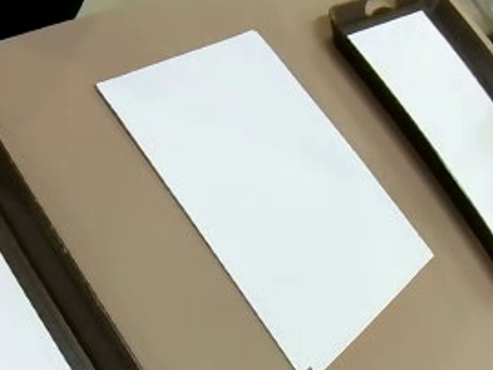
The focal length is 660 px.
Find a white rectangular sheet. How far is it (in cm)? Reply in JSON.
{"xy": [283, 201], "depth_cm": 57.7}
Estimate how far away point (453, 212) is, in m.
0.67
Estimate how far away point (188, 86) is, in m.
0.59
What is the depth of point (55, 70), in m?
0.54
